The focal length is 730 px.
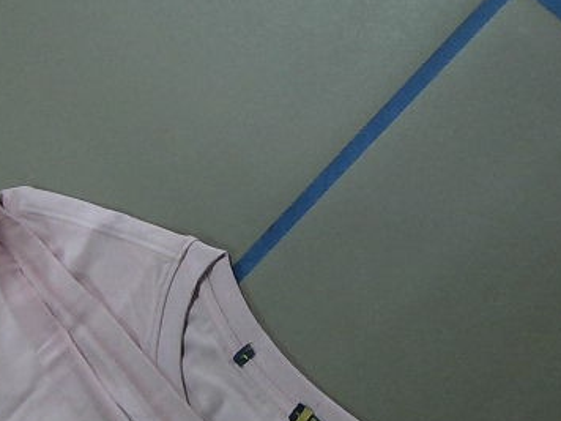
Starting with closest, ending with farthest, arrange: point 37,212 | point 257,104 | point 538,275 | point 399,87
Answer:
1. point 538,275
2. point 399,87
3. point 257,104
4. point 37,212

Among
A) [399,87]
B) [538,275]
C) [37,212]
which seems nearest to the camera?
[538,275]

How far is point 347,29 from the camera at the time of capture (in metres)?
0.415

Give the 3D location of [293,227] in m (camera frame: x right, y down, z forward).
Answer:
(0.008, 0.010, 0.412)

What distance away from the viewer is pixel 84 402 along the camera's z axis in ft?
1.484

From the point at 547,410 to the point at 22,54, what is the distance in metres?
0.404

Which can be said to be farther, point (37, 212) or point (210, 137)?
point (37, 212)

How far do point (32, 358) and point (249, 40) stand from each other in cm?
24.4

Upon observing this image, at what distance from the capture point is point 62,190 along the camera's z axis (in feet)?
1.590

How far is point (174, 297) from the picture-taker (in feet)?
1.430

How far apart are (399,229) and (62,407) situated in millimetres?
240

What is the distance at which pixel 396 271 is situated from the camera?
0.383 metres

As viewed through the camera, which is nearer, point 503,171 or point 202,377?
point 503,171

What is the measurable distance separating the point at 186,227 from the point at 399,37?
166 millimetres

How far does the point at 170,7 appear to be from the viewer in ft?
1.536

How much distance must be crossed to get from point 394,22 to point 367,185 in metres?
0.091

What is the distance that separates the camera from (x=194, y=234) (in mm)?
438

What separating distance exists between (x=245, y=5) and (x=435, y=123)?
5.60 inches

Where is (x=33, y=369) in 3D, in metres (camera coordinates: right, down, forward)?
(-0.157, 0.102, 0.473)

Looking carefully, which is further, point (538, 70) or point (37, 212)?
point (37, 212)

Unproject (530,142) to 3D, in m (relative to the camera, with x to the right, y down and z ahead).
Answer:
(0.127, -0.034, 0.364)

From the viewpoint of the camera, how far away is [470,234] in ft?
1.211

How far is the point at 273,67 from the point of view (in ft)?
1.415
